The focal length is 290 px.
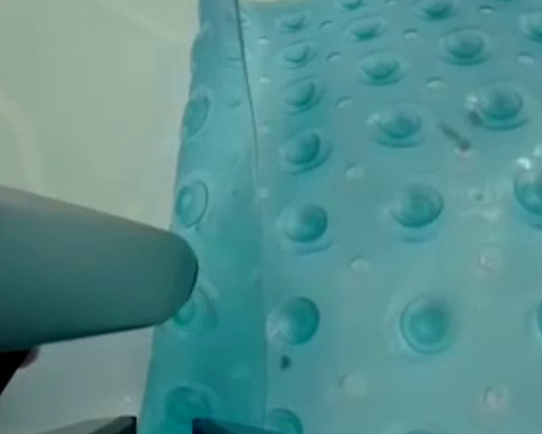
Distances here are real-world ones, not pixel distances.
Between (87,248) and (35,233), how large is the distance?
0.035 ft

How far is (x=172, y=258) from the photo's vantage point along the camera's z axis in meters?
0.068

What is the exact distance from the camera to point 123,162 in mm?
202

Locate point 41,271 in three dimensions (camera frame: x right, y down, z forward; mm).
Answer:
(-39, 8, 38)

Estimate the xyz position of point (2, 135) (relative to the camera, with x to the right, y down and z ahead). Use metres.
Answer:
(-0.195, -0.077, 0.162)

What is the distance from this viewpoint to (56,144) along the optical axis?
0.598 feet

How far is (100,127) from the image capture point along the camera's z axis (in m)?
0.198

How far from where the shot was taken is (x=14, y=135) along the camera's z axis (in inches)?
6.56

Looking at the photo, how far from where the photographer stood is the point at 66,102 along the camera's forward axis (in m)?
0.187

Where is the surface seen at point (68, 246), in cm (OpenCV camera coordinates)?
(-3.5, 0.4, 4.3)

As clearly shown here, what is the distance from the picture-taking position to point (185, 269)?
0.073m

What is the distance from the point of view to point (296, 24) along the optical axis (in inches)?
7.66

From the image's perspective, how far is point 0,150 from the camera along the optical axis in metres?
0.161
